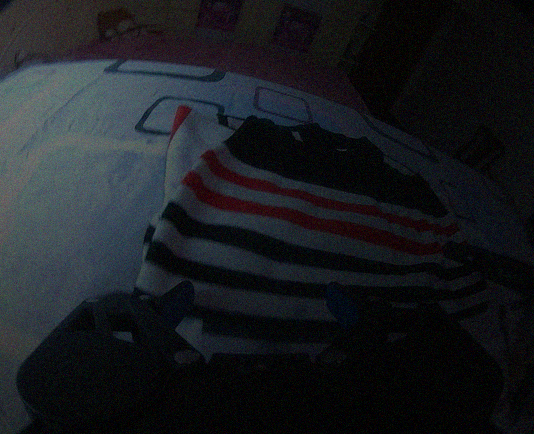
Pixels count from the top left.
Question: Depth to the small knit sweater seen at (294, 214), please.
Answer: It's about 213 mm away.

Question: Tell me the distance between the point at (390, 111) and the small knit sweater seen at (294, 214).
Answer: My estimate is 3532 mm.

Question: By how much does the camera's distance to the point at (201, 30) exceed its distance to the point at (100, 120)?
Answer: It's 1413 mm deeper.

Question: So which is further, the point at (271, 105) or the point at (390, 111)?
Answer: The point at (390, 111), it's more distant.

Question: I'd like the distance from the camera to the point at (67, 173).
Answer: 185 mm or so.

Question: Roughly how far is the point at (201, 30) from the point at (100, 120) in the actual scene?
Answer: Around 2175 mm, point to point.

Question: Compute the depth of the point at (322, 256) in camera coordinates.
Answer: That's 201 mm.

